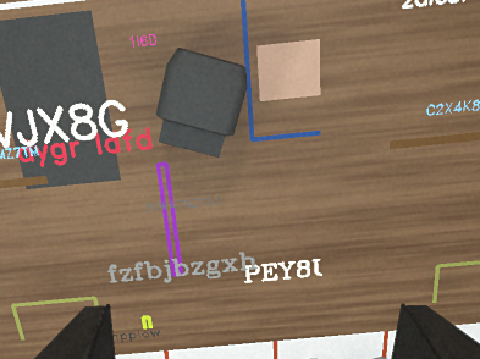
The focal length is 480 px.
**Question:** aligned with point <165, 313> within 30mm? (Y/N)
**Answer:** N.

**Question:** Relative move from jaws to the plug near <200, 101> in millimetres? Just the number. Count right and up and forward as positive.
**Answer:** -14, 41, 74

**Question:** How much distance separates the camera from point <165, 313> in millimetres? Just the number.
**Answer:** 218

